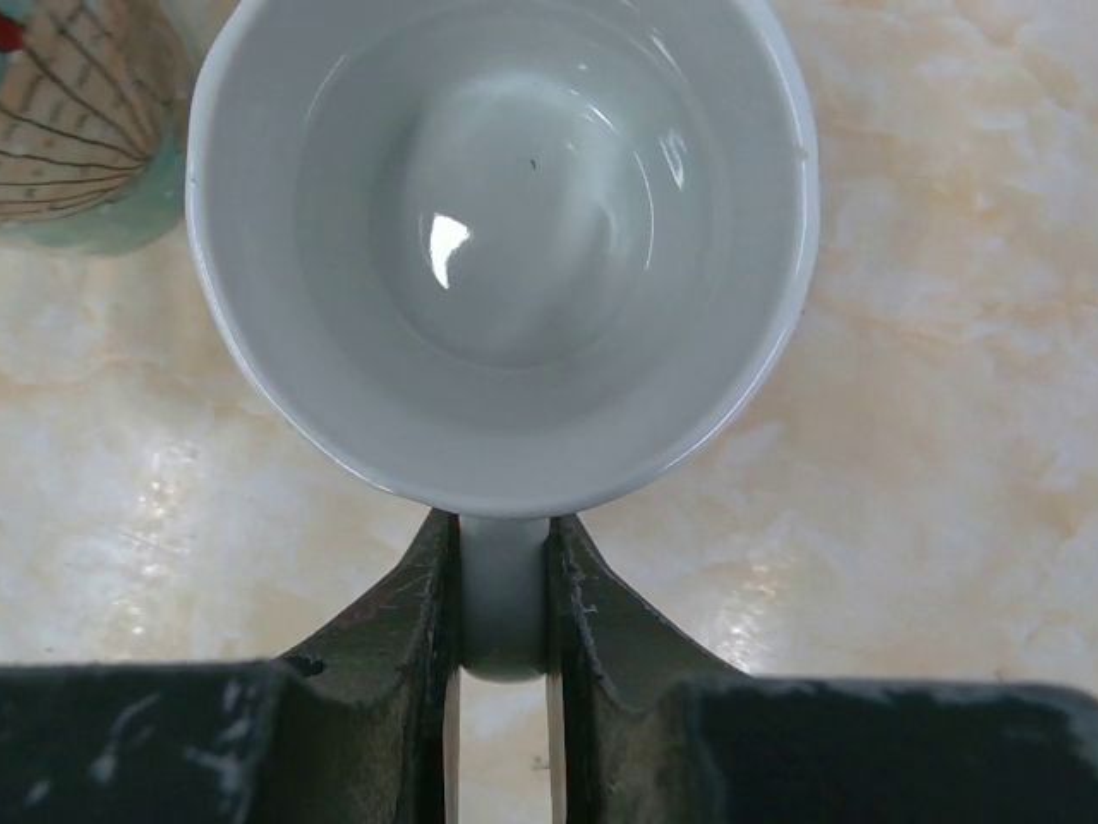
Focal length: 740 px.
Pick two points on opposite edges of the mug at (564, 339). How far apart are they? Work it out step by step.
Actual size ≈ 8.0 cm
Edge pixels: (227, 339), (786, 339)
Apparent size = 786 - 227 = 559 px
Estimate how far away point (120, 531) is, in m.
0.203
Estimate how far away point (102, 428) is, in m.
0.202
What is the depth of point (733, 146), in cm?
11.4
